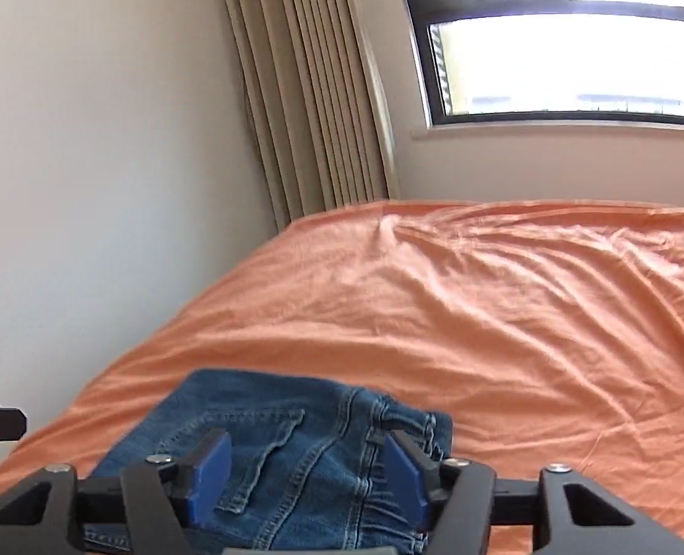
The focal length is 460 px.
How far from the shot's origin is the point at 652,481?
32.6cm

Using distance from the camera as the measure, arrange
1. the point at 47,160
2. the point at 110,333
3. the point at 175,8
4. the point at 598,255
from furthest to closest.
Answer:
the point at 175,8
the point at 110,333
the point at 47,160
the point at 598,255

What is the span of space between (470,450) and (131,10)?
5.098ft

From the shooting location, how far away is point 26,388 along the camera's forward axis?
928mm

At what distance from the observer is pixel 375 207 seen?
3.874ft

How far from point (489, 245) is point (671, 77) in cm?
145.8

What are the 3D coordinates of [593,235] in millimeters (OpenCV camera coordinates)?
(493, -94, 812)

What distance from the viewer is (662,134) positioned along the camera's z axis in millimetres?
1402

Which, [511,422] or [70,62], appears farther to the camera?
[70,62]

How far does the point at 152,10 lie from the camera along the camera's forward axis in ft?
4.288

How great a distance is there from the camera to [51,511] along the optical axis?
0.061 metres

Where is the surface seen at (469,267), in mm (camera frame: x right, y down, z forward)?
(220, -20, 780)

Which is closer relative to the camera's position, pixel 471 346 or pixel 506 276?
pixel 471 346

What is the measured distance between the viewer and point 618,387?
448mm

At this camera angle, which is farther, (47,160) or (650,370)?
(47,160)

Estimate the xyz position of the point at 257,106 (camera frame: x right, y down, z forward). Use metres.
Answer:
(-0.330, -0.701, 1.774)

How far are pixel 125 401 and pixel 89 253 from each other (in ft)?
2.485

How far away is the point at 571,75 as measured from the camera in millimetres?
1610

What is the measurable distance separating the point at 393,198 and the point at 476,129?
0.432 meters

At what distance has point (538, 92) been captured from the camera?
1.695 metres

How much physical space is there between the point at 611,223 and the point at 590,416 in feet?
2.004

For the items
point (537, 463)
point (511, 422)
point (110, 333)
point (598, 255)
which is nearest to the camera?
point (537, 463)

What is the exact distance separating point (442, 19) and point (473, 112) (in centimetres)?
41.9
